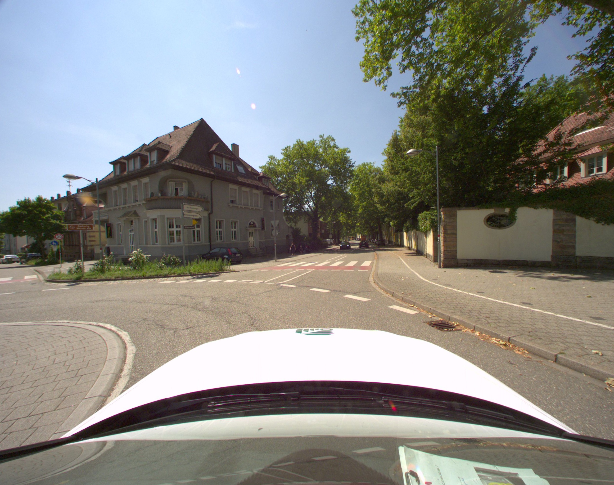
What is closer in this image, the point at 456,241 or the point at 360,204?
the point at 456,241

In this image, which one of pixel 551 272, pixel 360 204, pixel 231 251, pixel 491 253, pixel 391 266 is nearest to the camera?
pixel 551 272

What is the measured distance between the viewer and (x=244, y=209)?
26.4 meters

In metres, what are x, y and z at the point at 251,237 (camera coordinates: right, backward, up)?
(-7.72, -29.73, 0.45)

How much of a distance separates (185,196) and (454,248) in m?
21.4

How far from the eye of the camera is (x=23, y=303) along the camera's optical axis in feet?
23.8

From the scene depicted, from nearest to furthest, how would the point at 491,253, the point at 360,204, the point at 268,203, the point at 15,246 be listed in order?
1. the point at 491,253
2. the point at 268,203
3. the point at 360,204
4. the point at 15,246

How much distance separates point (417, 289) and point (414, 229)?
19559mm

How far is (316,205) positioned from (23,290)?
34143 mm

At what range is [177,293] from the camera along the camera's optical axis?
7.86 meters

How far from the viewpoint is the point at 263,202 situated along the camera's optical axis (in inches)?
1153

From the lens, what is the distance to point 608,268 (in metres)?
8.26

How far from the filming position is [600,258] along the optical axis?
842 cm

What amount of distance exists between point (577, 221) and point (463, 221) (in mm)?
3667

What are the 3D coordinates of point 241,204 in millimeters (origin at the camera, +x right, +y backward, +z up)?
(-7875, -25934, 4144)

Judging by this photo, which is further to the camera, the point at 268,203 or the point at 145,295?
the point at 268,203

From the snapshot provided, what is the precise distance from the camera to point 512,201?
10001 millimetres

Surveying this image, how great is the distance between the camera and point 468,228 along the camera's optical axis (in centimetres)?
1073

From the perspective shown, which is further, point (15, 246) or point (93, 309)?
point (15, 246)

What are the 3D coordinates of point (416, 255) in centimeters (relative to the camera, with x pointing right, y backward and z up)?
(846, -1852, -112)

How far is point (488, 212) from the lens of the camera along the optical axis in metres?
10.5

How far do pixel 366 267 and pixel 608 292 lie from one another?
326 inches

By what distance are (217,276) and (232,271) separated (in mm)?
1296
